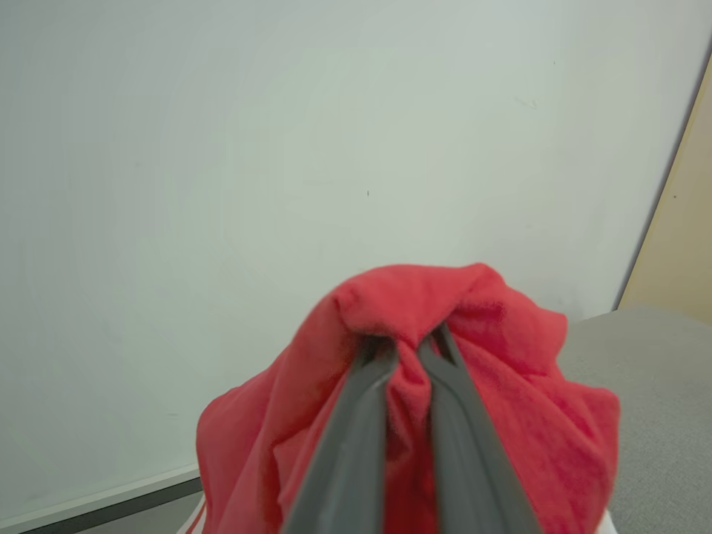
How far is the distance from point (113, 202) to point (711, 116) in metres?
1.828

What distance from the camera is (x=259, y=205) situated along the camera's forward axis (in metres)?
0.606

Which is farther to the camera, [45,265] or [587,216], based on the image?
[587,216]

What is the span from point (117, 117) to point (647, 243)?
1798 millimetres

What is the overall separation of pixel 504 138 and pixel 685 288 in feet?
3.793

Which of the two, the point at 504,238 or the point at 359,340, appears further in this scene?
the point at 504,238

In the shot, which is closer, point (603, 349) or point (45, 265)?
point (45, 265)

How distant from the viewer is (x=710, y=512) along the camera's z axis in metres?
0.349

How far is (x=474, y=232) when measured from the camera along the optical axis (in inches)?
34.73

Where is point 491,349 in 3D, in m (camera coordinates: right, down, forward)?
(0.036, 0.022, 0.093)

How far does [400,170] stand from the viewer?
0.718m

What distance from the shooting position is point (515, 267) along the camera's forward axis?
1020 millimetres

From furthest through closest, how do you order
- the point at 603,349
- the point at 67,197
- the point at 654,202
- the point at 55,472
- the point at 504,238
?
the point at 654,202 → the point at 504,238 → the point at 603,349 → the point at 55,472 → the point at 67,197

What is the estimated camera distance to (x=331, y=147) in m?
0.633

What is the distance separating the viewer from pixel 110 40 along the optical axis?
45.5 centimetres

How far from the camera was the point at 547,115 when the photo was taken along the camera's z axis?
88.0 cm

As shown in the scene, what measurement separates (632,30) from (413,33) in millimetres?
801

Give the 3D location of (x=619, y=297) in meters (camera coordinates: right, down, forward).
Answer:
(1.202, 0.138, 1.507)

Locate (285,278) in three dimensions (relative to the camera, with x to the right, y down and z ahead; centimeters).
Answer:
(-12.3, 2.2, 66.8)

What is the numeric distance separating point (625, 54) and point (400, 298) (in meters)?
1.325

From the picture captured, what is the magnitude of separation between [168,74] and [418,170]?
0.444 m

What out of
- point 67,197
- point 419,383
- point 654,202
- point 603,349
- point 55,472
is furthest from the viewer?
point 654,202

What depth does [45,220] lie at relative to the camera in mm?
478
